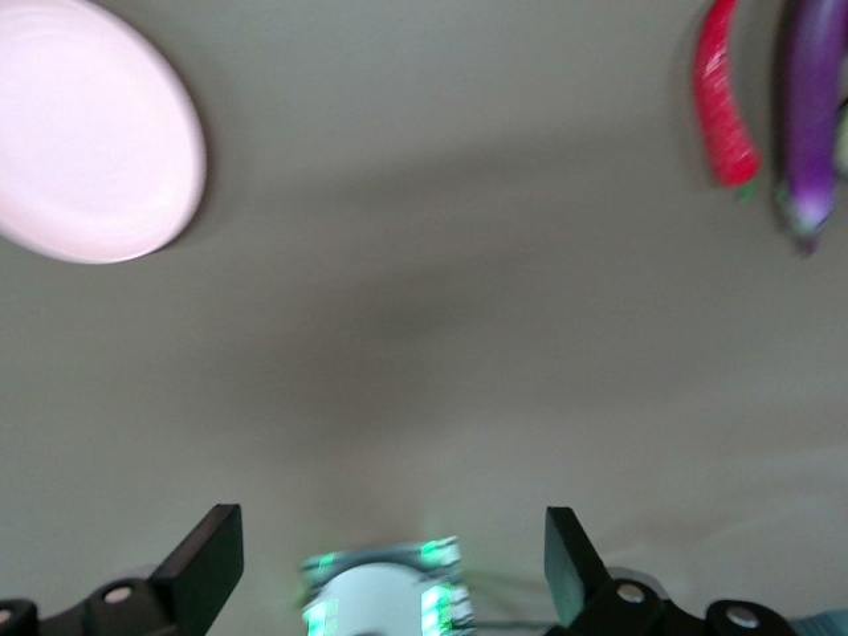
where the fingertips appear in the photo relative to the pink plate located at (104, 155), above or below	Below.
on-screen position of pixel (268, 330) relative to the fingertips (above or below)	Above.
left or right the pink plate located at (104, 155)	Left.
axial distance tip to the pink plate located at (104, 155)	10.5 in.
